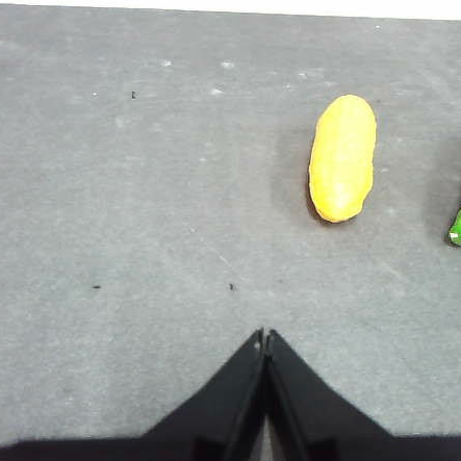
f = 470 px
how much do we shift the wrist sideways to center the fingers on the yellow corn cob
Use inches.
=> 2.2 inches to the right
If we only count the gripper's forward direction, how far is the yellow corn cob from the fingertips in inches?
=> 8.5 inches
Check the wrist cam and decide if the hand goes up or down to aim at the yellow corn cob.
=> up
